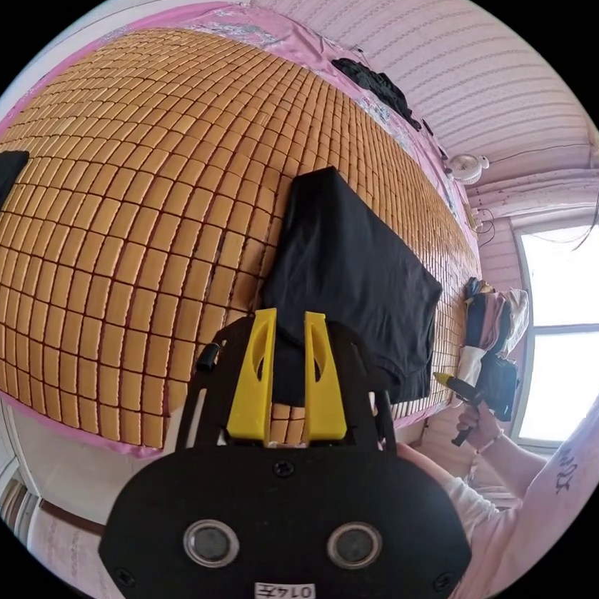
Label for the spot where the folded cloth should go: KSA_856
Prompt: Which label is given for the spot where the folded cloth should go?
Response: The folded cloth should go to the spot labelled KSA_856.

Prompt: Please tell me the depth of the point @ column 349, row 274 as seen from the camera. In inches, please. No need to be exact.
Response: 12 inches.

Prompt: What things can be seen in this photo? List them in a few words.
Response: Tiled mat, black folded cloth, grippers, window, fan, clothes, person's arm

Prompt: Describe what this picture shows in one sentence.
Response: A black gripper with yellow fingers is held over a folded black cloth on a tan tiled mat, in a room with pale pink walls and a bright window.

